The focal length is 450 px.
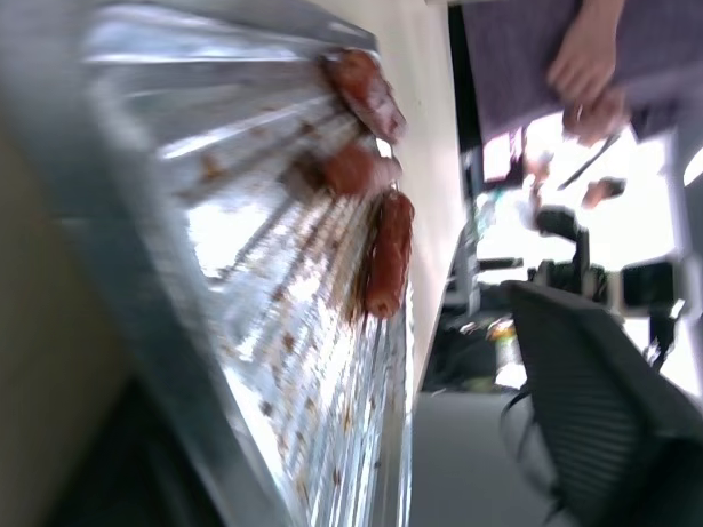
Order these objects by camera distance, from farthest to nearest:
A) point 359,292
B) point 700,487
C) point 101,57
point 359,292, point 101,57, point 700,487

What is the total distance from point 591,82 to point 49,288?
2.829 ft

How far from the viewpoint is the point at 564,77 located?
0.75m

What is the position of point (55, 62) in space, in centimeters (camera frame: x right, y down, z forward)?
(-5.0, -3.4, 7.5)

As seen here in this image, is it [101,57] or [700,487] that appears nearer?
[700,487]

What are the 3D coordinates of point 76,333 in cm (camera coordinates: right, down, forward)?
(-4.9, 1.3, 8.0)

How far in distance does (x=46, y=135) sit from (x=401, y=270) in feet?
0.49

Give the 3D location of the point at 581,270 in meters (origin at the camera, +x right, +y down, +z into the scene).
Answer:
(0.209, 0.006, 0.406)

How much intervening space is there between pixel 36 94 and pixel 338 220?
0.345 ft

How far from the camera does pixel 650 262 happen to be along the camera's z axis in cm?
36.9

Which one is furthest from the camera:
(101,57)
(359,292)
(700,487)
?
(359,292)

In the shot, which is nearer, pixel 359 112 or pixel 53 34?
pixel 53 34

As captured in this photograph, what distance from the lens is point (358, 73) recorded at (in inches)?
7.11

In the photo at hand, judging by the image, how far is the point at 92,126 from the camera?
0.08m

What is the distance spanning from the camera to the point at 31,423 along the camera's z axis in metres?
0.07

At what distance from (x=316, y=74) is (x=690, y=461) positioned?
155mm

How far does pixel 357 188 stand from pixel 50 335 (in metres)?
0.10

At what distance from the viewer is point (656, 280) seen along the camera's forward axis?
1.185 feet

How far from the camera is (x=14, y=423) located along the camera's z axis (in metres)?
0.07

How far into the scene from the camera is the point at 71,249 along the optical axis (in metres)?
0.08

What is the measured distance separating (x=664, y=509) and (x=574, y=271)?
380mm

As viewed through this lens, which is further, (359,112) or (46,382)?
(359,112)

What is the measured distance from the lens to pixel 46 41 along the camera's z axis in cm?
7.2
